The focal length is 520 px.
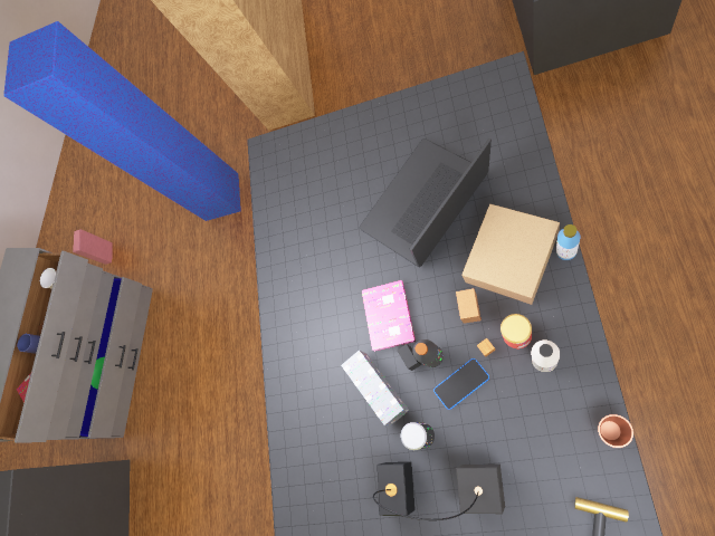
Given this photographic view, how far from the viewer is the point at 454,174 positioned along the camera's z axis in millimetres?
1579

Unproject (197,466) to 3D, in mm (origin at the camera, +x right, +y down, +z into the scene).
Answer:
(-736, 911, 2389)

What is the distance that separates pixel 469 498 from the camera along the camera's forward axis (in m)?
1.225

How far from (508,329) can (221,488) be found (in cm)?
163.5

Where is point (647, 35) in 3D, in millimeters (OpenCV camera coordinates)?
(1230, -989, 2242)

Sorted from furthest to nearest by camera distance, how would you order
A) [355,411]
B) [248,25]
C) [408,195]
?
[248,25], [408,195], [355,411]

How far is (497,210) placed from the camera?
56.51 inches

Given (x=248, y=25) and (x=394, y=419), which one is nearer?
(x=394, y=419)

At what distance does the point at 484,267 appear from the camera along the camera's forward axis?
4.606 feet

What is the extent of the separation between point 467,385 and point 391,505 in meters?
0.361

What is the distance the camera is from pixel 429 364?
138.5cm

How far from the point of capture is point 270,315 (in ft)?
5.435

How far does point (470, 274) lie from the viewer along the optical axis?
1.410 m

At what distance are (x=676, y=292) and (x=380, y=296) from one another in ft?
3.972

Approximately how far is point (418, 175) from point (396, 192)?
0.085m

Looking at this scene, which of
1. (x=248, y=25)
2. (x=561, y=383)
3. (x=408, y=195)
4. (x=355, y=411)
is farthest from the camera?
(x=248, y=25)

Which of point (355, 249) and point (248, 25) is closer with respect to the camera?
point (355, 249)

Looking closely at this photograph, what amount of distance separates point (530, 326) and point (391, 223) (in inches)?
20.53

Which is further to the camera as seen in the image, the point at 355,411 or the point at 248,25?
the point at 248,25

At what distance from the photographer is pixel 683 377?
1.898 meters

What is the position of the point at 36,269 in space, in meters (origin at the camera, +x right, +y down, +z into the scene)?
(-1.343, 0.007, 2.162)

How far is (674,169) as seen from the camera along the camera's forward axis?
2.102 metres

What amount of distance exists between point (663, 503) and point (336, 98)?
87.80 inches
